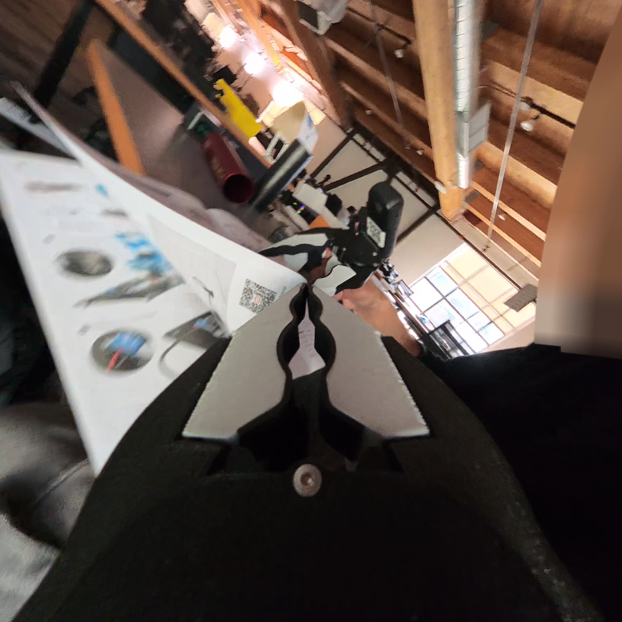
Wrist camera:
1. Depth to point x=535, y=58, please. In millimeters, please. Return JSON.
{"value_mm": 2683}
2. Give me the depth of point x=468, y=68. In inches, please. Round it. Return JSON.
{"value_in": 111}
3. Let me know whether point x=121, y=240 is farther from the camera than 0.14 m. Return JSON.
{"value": true}
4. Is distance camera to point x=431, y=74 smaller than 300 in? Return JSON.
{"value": true}
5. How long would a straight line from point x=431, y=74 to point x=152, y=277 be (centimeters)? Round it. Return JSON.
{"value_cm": 452}
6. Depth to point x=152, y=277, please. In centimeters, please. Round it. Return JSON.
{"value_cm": 22}
